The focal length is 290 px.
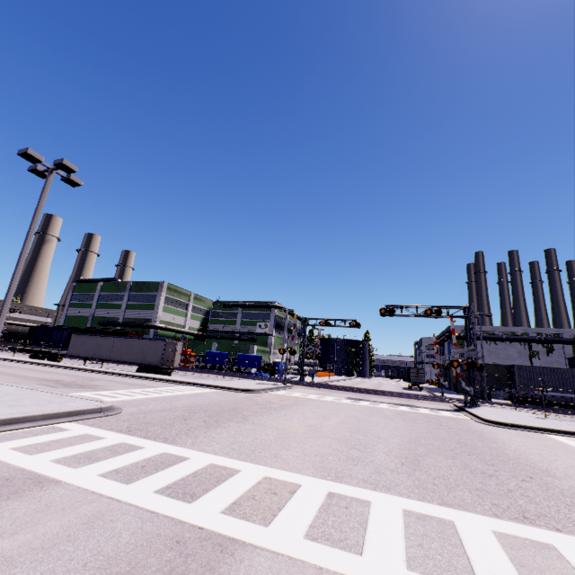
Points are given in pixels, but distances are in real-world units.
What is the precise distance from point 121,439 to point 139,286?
5312 cm

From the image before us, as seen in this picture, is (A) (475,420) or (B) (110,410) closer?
(B) (110,410)

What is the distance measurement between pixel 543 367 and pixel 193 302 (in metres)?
56.3

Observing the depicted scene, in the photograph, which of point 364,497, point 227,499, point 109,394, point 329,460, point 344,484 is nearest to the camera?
point 227,499

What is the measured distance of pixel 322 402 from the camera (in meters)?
20.1

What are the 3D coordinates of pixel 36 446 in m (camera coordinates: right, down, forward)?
(-5.96, 3.79, 6.82)

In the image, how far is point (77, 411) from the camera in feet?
32.4

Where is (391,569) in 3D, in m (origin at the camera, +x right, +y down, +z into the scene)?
(1.33, 3.61, 3.69)

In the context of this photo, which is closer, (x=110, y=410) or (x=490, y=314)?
(x=110, y=410)

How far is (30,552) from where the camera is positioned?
11.2 feet

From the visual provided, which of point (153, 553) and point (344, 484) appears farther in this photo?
point (344, 484)

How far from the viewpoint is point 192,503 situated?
4.87 m

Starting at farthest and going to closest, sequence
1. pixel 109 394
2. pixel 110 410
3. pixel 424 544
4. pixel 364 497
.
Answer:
pixel 109 394 > pixel 110 410 > pixel 364 497 > pixel 424 544

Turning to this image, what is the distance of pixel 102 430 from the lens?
340 inches

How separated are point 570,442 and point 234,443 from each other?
633 inches

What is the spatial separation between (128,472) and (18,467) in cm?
206

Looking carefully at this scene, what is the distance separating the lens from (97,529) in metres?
3.95

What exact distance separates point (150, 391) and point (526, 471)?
1844cm

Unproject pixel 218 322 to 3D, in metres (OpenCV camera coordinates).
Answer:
(-15.73, 8.12, 65.81)

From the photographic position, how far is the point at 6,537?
3625mm

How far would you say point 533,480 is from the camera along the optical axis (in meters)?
7.67

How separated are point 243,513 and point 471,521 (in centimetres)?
405

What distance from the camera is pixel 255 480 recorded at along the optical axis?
6.06m
